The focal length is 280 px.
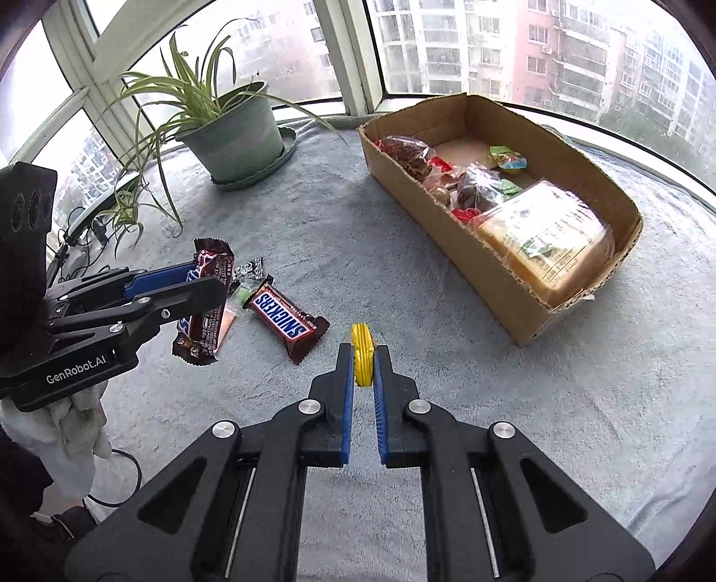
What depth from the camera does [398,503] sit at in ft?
0.454

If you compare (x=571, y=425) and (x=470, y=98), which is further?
(x=470, y=98)

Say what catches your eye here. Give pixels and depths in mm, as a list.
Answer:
- small yellow candy packet (363, 354): 117 mm
- grey cloth (477, 380): 171 mm
- cardboard box (506, 287): 152 mm
- potted spider plant (233, 130): 278 mm

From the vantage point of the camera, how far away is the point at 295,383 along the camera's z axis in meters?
0.198

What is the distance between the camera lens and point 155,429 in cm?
19.4

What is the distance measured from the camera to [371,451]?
162mm

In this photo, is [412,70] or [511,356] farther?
[412,70]

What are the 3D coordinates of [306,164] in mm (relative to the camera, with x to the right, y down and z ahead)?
(-72, -162, 346)

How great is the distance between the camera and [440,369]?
181mm

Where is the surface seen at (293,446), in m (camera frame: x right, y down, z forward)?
(-0.017, 0.043, 0.062)

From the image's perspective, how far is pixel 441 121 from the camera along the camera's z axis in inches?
11.24

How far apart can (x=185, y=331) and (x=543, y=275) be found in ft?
0.778

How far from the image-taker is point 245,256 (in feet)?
0.917

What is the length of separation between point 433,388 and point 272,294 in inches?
5.81

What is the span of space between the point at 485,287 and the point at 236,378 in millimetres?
213

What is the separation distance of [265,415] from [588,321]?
27.2 cm

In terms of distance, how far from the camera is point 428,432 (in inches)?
2.73

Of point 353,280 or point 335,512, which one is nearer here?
point 335,512
